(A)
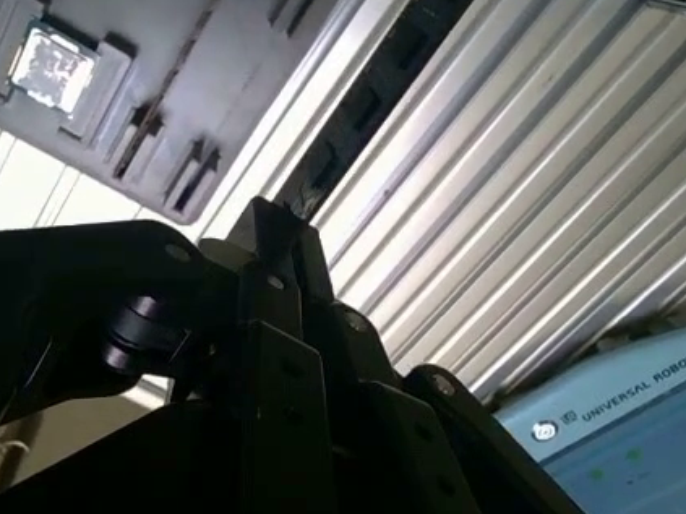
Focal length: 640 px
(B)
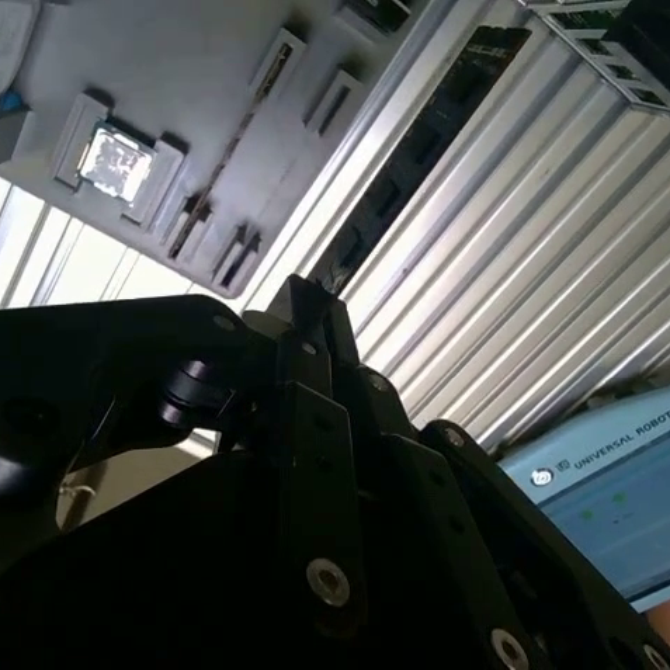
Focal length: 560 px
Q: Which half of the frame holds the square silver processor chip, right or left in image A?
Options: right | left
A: left
